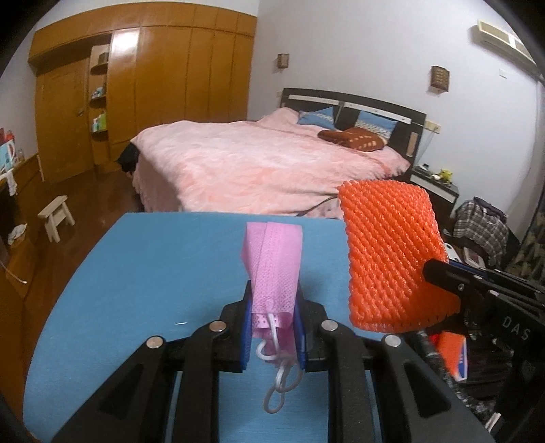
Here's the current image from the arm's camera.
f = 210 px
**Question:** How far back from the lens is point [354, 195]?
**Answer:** 7.6 inches

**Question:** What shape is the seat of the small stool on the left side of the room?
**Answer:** The stool's seat looks flat and roughly rectangular.

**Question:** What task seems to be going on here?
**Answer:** Picking up or moving cloths

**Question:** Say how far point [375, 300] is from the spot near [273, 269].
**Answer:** 3.3 inches

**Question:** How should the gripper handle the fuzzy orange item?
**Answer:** Pinch a fold of it firmly and lift it slowly, since it is soft and floppy.

